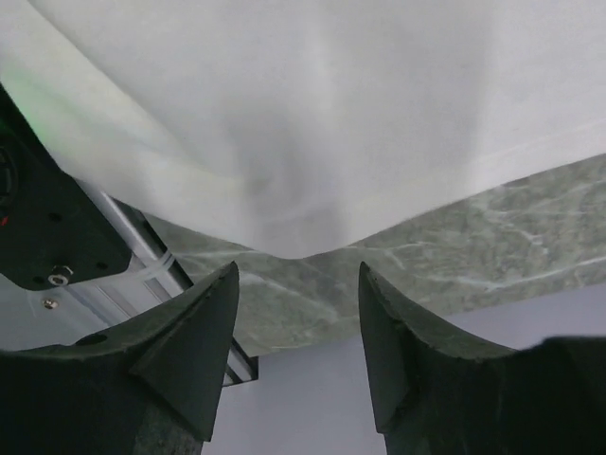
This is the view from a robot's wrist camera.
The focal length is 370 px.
* **pixel (452, 148) depth:** 19.7 cm
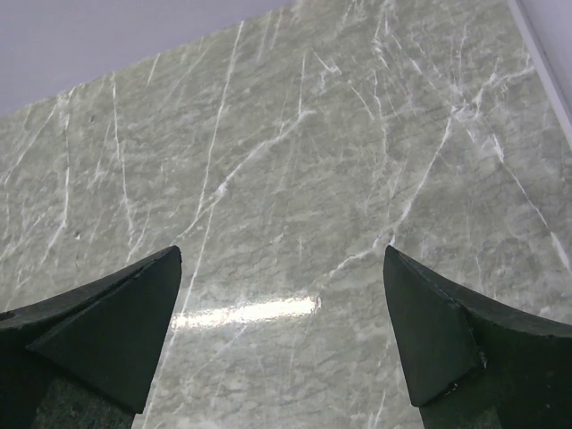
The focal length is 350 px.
* **pixel (307, 238) depth:** 38.4 cm
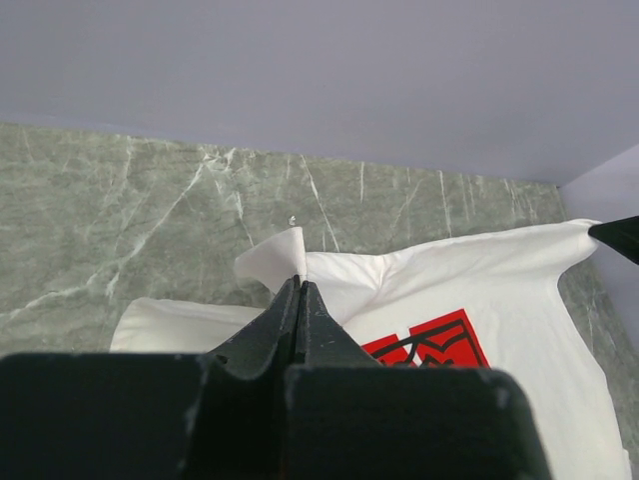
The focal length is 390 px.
* **pixel (157, 29) depth:** 29.6 cm
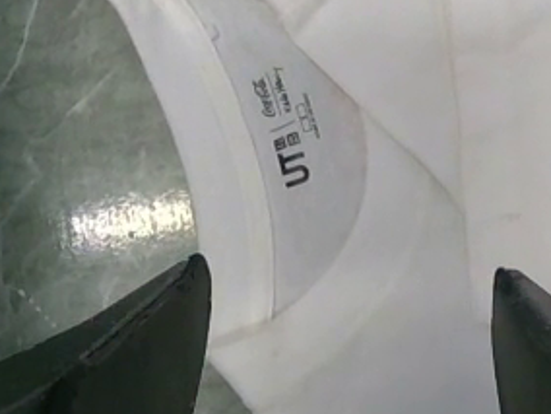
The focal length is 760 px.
* **pixel (162, 234) depth:** 30.9 cm
